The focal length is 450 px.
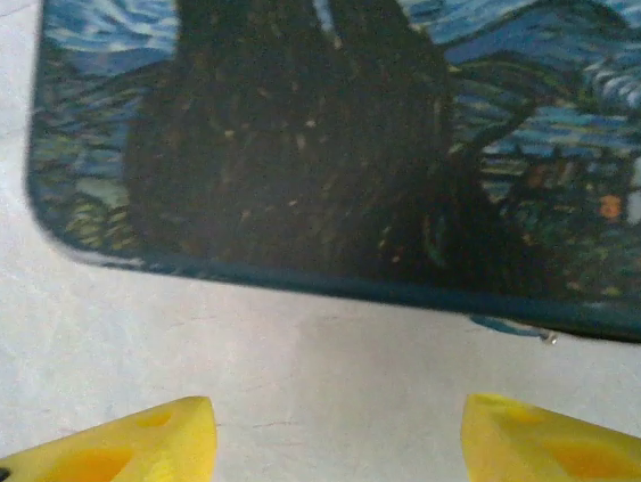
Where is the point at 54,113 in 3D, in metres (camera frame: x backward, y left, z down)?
(-0.071, 0.042, -0.020)

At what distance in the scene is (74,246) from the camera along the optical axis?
69 mm

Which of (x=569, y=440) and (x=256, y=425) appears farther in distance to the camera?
(x=256, y=425)

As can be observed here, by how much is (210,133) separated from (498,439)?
67mm

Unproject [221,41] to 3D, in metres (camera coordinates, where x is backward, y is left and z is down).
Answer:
(-0.065, 0.014, -0.029)

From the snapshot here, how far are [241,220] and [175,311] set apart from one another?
0.097 m

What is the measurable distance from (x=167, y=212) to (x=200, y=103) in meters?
0.017

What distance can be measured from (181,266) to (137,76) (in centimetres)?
2.9

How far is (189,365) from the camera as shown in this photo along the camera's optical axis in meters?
0.147

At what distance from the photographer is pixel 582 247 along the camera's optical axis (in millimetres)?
52

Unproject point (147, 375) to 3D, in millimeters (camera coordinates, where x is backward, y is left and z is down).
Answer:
(-151, 58, 45)

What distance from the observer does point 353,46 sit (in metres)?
0.060

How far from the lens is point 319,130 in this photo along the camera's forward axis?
61mm

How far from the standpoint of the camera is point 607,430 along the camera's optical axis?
0.071 m

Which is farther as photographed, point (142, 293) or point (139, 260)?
point (142, 293)

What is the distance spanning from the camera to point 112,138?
6.9 centimetres

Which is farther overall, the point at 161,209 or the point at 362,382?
the point at 362,382

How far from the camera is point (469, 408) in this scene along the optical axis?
8.7 cm

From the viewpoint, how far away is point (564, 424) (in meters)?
0.073

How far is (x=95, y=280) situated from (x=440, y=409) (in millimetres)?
122

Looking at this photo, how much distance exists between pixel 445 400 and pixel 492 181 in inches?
3.56
